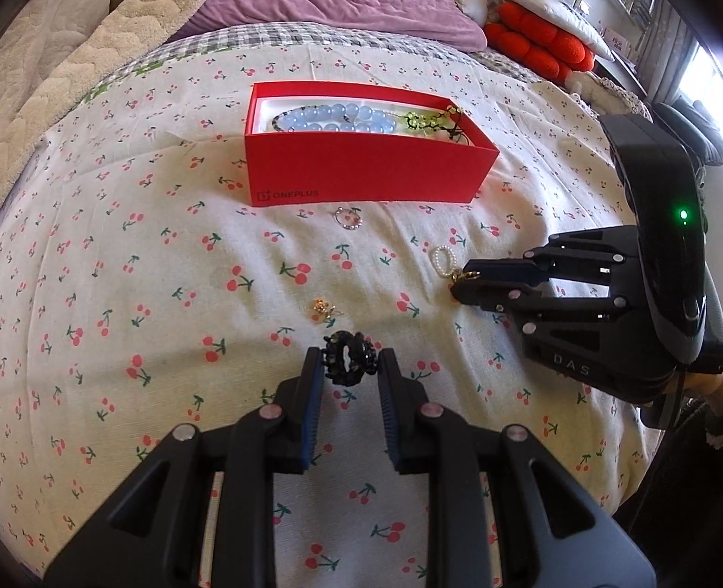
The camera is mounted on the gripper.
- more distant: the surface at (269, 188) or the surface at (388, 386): surface at (269, 188)
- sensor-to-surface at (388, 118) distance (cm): 19.2
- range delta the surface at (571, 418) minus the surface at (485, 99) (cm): -18.6
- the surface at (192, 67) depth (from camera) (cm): 22.2
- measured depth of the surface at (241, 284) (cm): 14.5
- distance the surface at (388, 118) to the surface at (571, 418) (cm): 25.3
